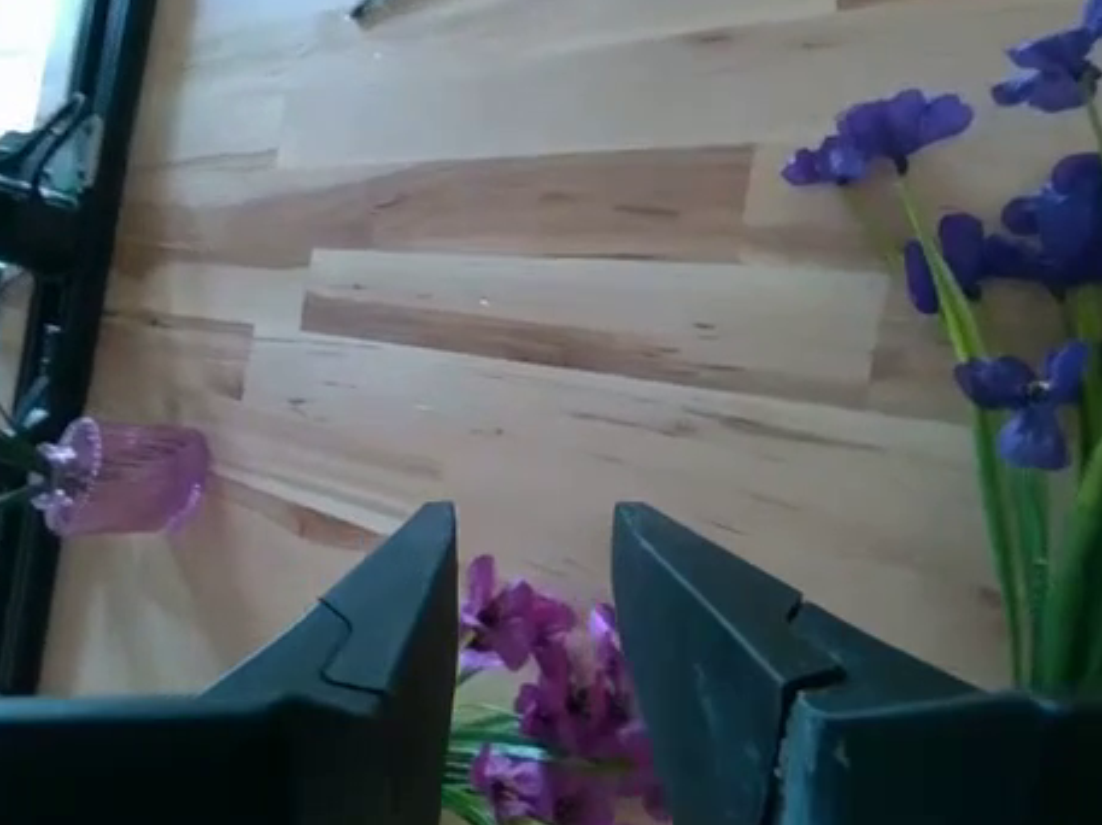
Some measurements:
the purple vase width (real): 8.1 centimeters.
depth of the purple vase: 42.4 centimeters.
